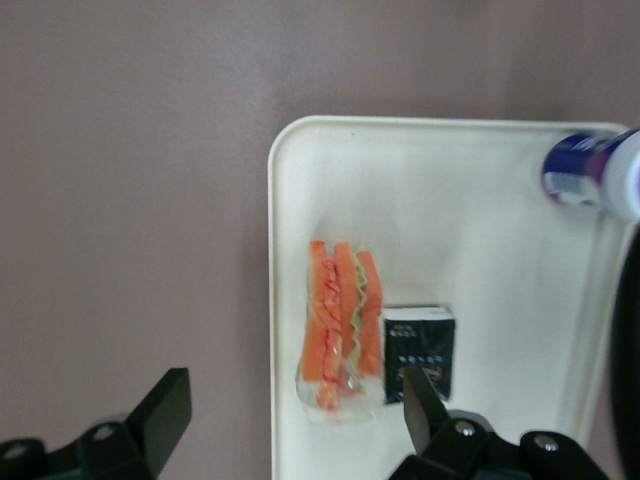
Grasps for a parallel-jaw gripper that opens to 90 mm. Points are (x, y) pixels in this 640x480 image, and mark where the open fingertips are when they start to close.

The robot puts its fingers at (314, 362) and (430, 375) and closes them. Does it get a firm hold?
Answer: No

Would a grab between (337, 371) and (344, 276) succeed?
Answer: No

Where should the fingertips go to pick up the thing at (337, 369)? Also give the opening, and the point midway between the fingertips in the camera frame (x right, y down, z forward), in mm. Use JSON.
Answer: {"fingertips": [[284, 329], [396, 339]], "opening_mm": 69, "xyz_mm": [10, 57, 235]}

